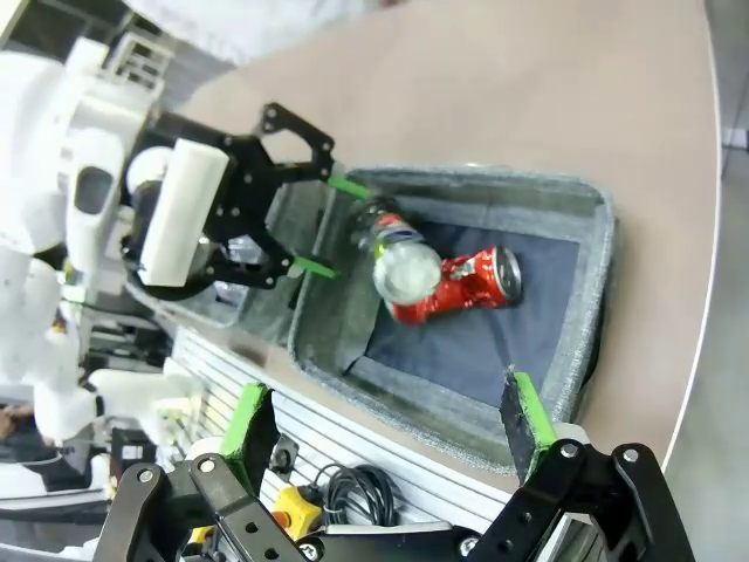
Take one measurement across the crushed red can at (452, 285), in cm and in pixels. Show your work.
Actual size ≈ 4.8 cm
Endpoints: (446, 258), (458, 308)
Size in pixels = sqrt((458 - 446)^2 + (308 - 258)^2) = 51 px
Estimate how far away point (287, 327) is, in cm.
51.5
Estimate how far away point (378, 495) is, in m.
0.570
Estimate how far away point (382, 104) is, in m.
0.545
